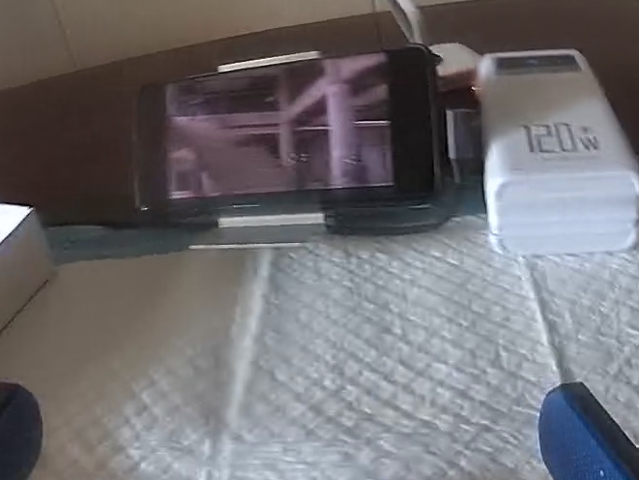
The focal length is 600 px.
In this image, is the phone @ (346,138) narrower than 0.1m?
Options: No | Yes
Yes
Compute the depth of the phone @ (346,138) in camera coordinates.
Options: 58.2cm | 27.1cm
27.1cm
